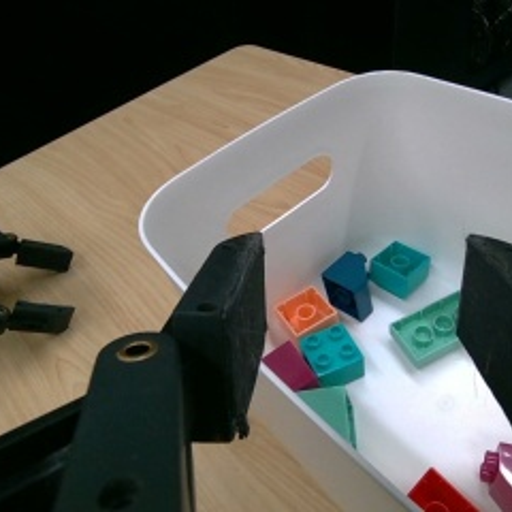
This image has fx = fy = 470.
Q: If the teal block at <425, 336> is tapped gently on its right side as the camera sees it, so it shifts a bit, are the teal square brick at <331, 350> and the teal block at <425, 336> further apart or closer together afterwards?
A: closer together
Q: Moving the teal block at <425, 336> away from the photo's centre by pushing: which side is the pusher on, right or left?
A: left
